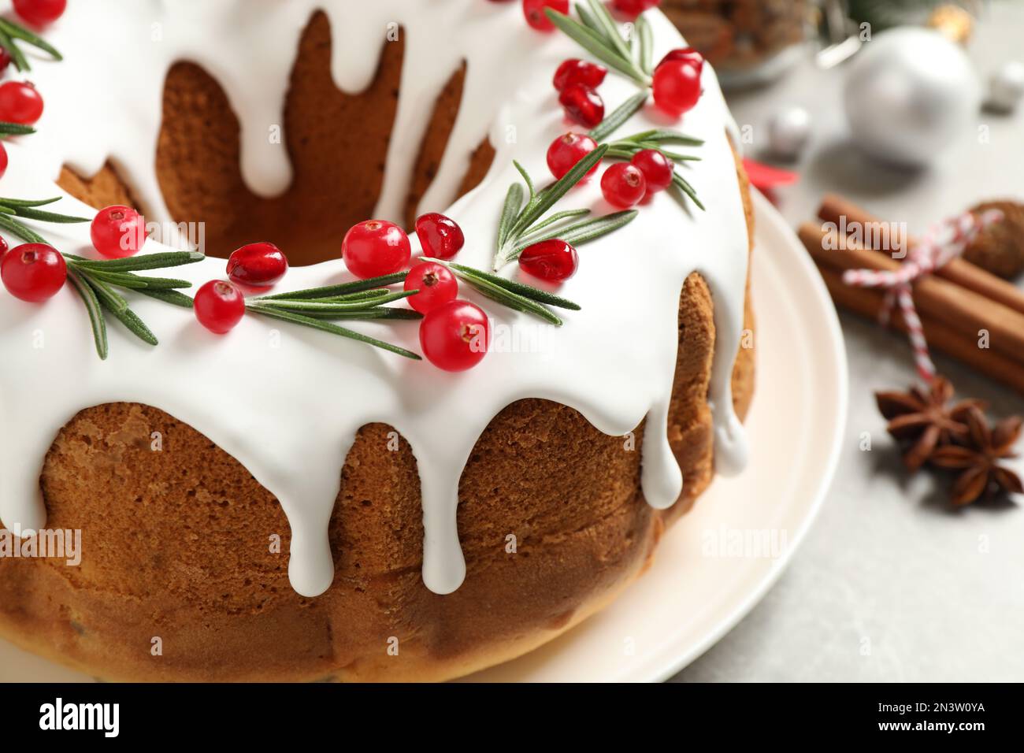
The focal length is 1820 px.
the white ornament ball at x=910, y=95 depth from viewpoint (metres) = 0.522
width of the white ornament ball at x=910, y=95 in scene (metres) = 0.040
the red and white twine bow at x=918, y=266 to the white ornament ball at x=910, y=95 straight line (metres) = 0.060
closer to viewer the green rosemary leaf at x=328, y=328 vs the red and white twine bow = green rosemary leaf
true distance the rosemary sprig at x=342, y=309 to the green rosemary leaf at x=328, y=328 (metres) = 0.005
